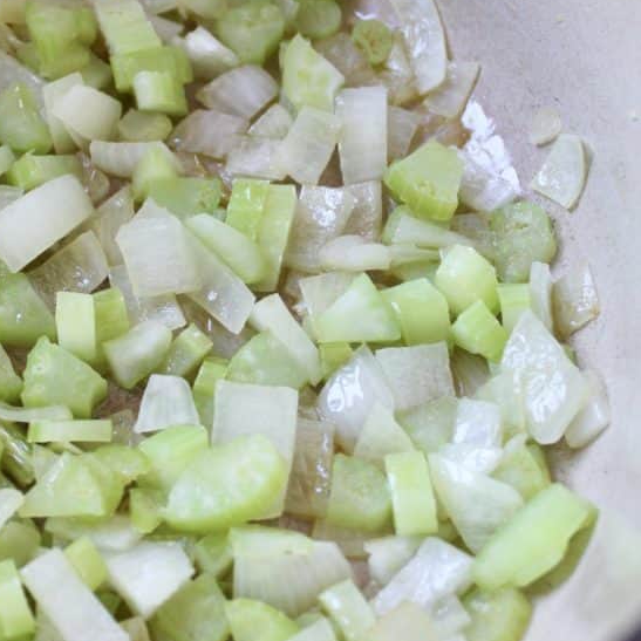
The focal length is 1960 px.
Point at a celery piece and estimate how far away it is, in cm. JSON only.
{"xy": [532, 539], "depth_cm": 21.9}
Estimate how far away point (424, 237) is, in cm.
25.1
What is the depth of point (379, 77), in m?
0.27
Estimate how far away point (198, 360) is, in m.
0.24
